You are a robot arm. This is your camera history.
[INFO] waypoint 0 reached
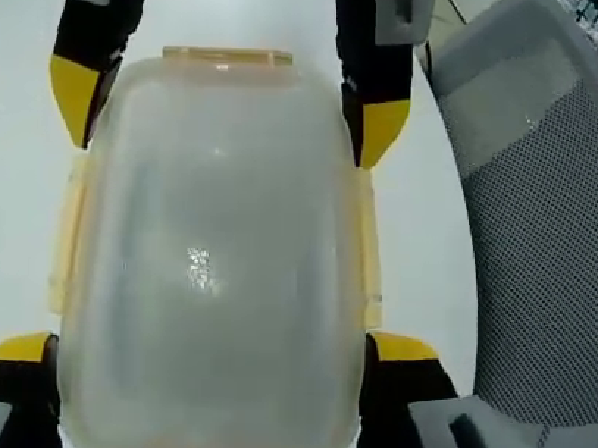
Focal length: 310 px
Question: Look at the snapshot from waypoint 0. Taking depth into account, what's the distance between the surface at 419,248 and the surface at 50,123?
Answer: 273 millimeters

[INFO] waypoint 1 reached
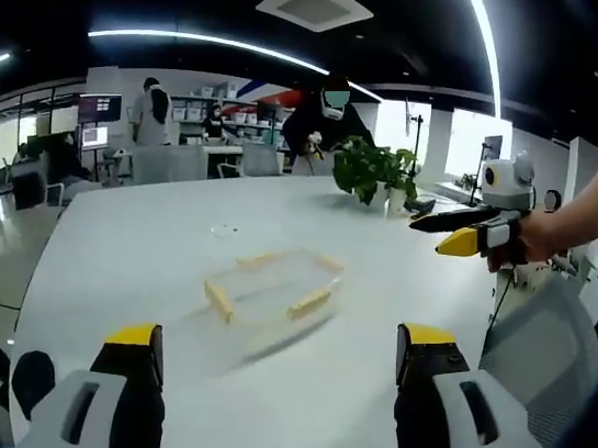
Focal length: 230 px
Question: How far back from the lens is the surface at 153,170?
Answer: 1107 millimeters

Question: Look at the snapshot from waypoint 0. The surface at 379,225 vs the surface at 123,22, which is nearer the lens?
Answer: the surface at 123,22

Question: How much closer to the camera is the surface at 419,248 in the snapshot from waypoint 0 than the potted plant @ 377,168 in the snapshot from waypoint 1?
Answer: 603 millimeters

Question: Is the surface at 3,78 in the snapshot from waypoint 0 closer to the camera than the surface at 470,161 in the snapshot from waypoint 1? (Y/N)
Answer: Y

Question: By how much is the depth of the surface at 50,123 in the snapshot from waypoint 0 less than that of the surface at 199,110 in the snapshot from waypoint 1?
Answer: 4507 millimeters

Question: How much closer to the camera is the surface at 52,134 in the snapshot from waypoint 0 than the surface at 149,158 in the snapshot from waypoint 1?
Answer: 919 millimeters

